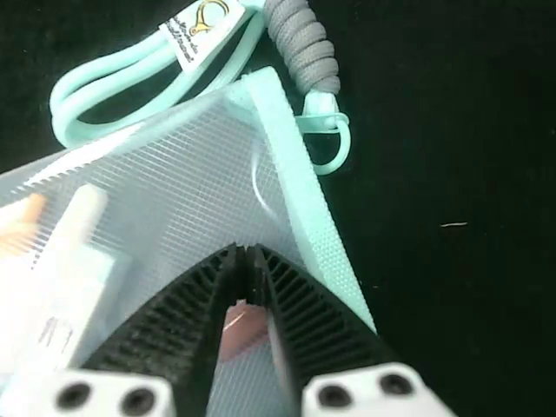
Input: Of the two, the spot at (276, 270) and the spot at (278, 229), which is closest to the camera?
Output: The spot at (276, 270).
Input: Can you tell how far the spot at (312, 69) is from the camera, in centimeters? A rough figure will do.
Output: Approximately 14 centimetres.
Input: How far back from the lens is the spot at (462, 119), in centimeters? A rough figure will do.
Output: Approximately 14 centimetres.
Input: If I'm looking through this camera, how far away is the spot at (321, 49), in centimeters? A rough figure will do.
Output: Approximately 13 centimetres.
